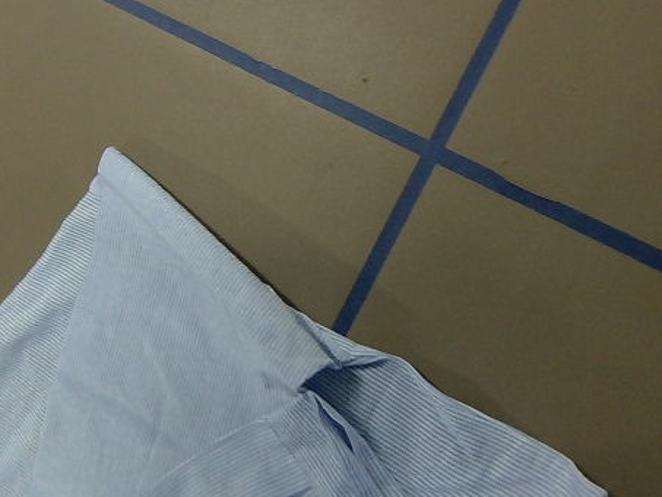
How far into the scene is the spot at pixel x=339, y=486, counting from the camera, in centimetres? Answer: 38.4
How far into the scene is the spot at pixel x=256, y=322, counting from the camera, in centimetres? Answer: 39.9
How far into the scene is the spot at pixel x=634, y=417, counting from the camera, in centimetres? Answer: 34.5
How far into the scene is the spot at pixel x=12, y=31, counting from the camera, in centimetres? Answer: 50.9
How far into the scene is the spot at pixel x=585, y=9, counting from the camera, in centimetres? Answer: 36.3
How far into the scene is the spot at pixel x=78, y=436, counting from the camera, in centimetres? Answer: 45.7
